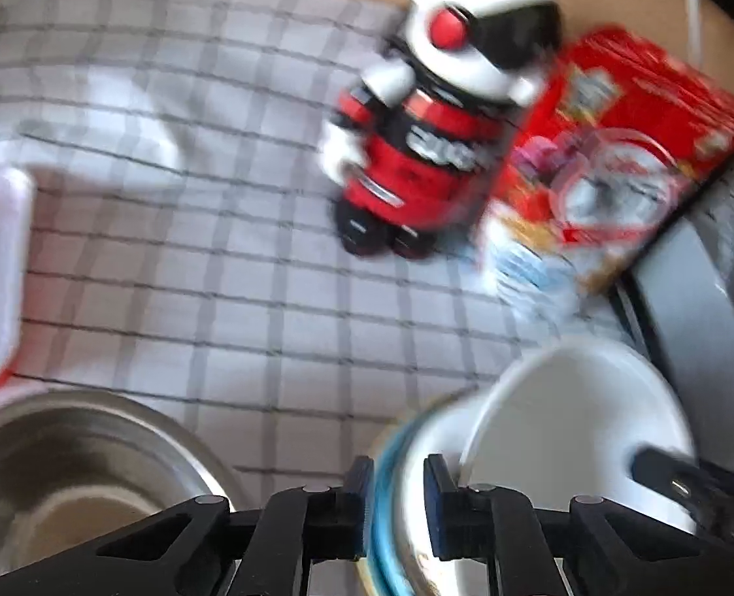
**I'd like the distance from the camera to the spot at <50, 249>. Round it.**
Approx. 30 centimeters

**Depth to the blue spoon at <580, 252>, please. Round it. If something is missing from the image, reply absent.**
absent

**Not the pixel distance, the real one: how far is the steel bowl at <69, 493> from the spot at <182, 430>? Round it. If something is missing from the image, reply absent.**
Approx. 8 centimeters

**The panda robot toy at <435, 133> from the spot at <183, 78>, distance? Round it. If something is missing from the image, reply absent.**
Approx. 19 centimeters

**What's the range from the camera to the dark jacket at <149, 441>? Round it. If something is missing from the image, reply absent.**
absent

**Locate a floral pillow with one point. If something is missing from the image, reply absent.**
absent

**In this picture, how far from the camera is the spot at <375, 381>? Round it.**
Approx. 32 centimeters

